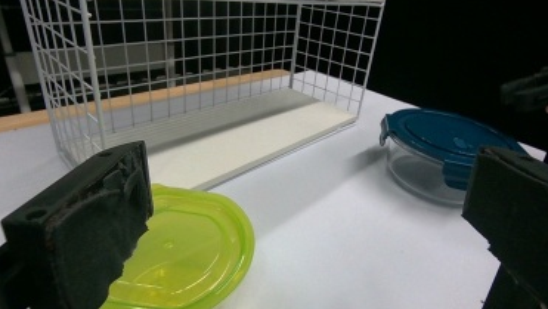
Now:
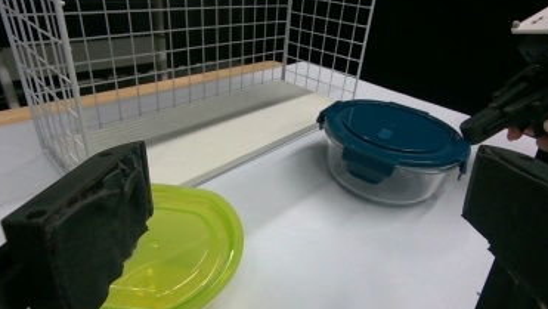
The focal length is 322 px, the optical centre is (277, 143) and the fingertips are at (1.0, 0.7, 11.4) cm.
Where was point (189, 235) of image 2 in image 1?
[201, 237]
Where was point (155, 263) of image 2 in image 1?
[168, 264]
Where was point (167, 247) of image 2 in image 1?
[180, 248]
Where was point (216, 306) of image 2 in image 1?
[224, 308]
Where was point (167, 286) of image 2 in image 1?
[180, 285]
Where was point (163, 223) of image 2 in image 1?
[176, 226]
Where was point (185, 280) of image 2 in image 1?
[197, 280]
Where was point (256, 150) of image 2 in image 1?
[266, 155]
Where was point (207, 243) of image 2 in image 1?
[219, 245]
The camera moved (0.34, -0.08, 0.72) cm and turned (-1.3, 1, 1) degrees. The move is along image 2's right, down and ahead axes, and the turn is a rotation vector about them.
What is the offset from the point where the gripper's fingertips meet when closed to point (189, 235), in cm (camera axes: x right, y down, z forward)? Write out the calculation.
In image 1: (201, 237)
Lens distortion: small
Corrected for the turn = (201, 237) rotated by (1.3, -1, -1) degrees = (197, 231)
Disparity in x = 197 - 189 = 8 px, too small to triangulate
Estimated depth ≈ 20.0 cm
Right of the camera = (x - centre x) · depth / focal length = (189 - 277) · 20.0 / 322 = -5.5 cm
Down from the camera = (y - centre y) · depth / focal length = (235 - 143) · 20.0 / 322 = 5.7 cm
From the fingertips = (right, down, depth) - fingertips = (-5.5, 5.7, 20.0) - (1.0, 0.7, 11.4) = (-6.5, 5.0, 8.6) cm
If I closed now, would that point be between the fingertips? no
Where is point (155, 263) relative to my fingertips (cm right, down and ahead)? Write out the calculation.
In image 1: (168, 264)
Lens distortion: small
Corrected for the turn = (168, 264) rotated by (1.3, -1, -1) degrees = (165, 258)
Disparity in x = 165 - 155 = 10 px
Pixels from centre = 165 - 277 = -112 px
Depth = (focal length · move right - pixels from centre · move ahead) / disparity = (322 · 0.34 - (-112) · 0.72) / 10 = (109.48 - (-80.64)) / 10 = 190.12 / 10 = 19.0 cm
Right of the camera = (x - centre x) · depth / focal length = (155 - 277) · 19.0 / 322 = -7.2 cm
Down from the camera = (y - centre y) · depth / focal length = (263 - 143) · 19.0 / 322 = 7.1 cm
From the fingertips = (right, down, depth) - fingertips = (-7.2, 7.1, 19.0) - (1.0, 0.7, 11.4) = (-8.2, 6.4, 7.6) cm
If I closed now, would that point be between the fingertips? no
